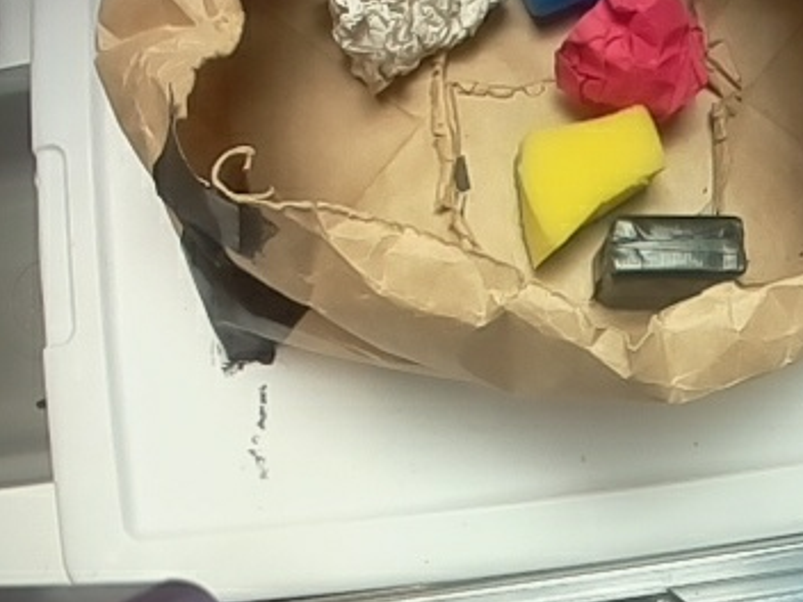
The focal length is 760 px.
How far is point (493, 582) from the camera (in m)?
0.283
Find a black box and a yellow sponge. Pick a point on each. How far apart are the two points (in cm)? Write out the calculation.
Black box: at (671, 256), depth ≈ 25.8 cm
Yellow sponge: at (580, 183), depth ≈ 27.2 cm
Offset in the image plane ≈ 4.1 cm
Depth offset = 27.2 - 25.8 = 1.4 cm
Straight-line distance = sqrt(offset in the image plane^2 + depth offset^2) = sqrt(4.1^2 + 1.4^2) = 4.3 cm
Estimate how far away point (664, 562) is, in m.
0.281
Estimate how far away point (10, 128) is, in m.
0.310
